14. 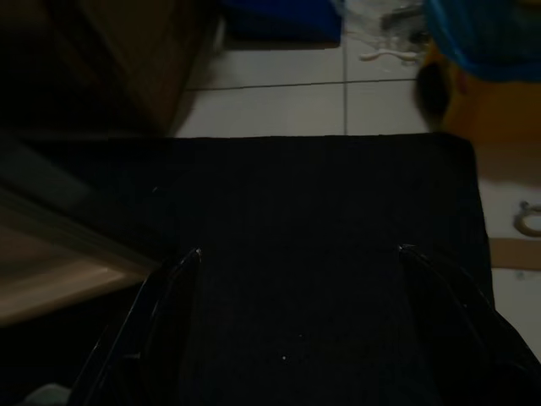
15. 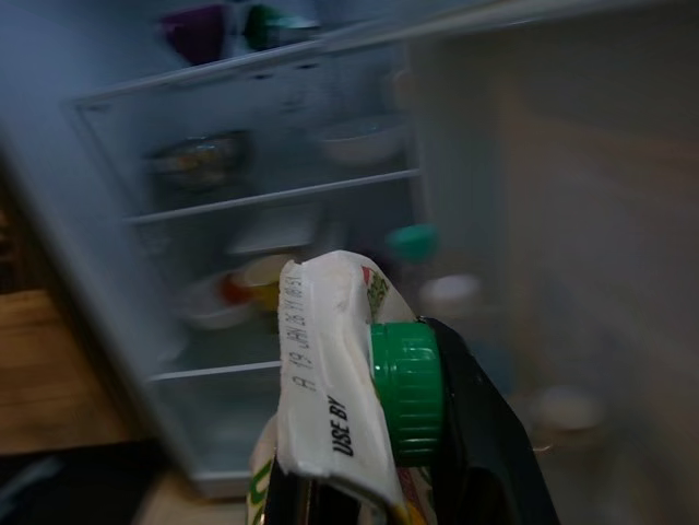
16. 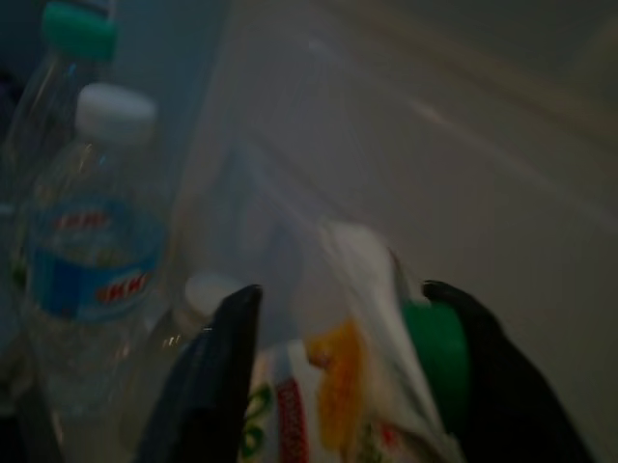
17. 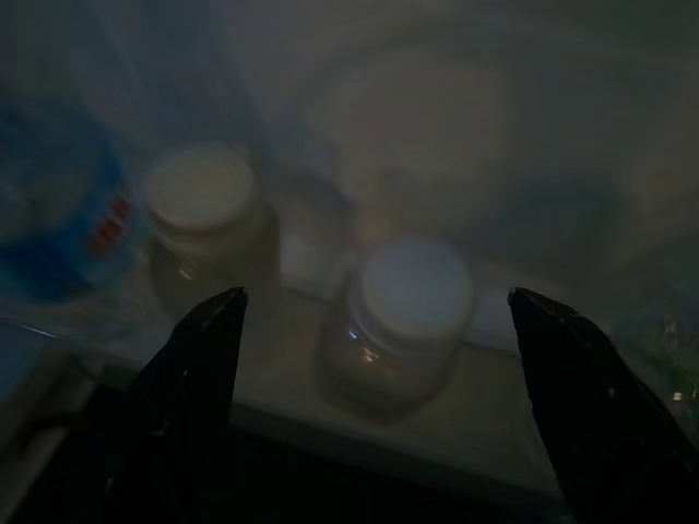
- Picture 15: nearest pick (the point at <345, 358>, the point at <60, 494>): the point at <345, 358>
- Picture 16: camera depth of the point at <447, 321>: 76 millimetres
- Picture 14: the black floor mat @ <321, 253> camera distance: 569 millimetres
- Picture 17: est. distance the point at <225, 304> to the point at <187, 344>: 18 millimetres
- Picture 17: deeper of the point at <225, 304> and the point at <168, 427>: the point at <225, 304>
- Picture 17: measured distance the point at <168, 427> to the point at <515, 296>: 80 millimetres
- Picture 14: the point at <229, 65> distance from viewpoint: 808 millimetres
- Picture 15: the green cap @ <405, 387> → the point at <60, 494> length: 1066 millimetres
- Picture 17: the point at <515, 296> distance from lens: 108 millimetres
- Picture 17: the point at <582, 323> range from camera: 86 millimetres
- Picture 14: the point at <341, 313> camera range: 525 millimetres
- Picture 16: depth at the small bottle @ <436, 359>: 72 millimetres
